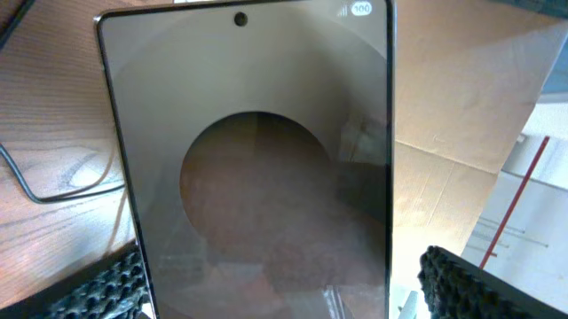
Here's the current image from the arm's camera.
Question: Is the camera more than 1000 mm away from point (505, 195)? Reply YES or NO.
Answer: YES.

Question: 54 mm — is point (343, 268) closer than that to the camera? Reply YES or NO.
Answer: NO.

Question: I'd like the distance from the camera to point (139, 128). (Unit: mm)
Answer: 83 mm.

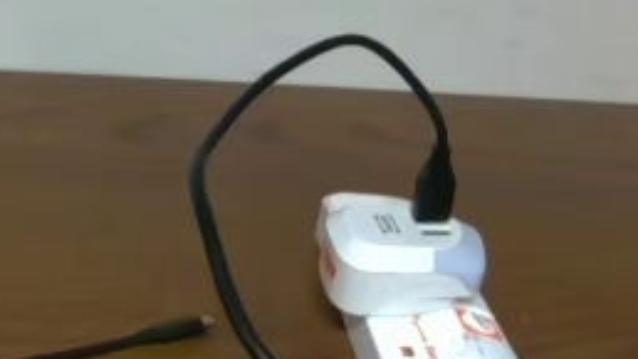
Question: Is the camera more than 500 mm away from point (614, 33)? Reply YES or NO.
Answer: YES.

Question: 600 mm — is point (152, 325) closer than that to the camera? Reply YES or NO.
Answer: YES.

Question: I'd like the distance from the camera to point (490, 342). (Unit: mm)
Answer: 349 mm.

